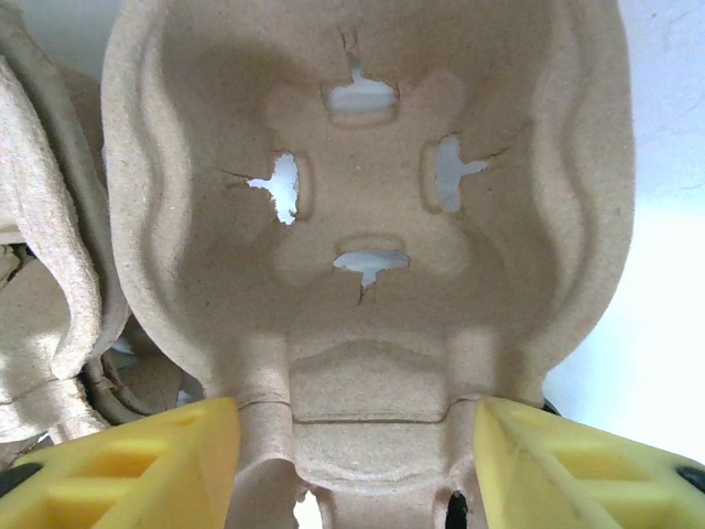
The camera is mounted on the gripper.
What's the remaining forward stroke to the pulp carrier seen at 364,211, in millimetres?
56mm
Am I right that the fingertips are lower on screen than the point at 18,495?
no
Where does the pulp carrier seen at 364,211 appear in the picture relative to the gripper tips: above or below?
above
